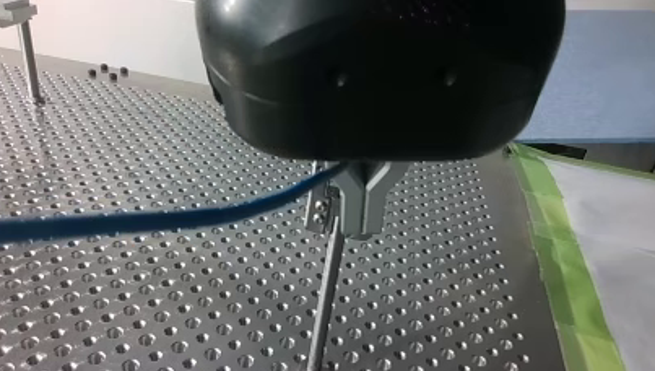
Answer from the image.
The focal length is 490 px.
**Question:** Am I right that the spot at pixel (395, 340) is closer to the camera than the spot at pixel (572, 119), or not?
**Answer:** Yes.

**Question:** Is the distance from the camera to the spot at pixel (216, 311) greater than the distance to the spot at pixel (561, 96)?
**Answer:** No.

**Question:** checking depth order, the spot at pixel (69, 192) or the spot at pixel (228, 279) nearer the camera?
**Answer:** The spot at pixel (228, 279) sits closer.

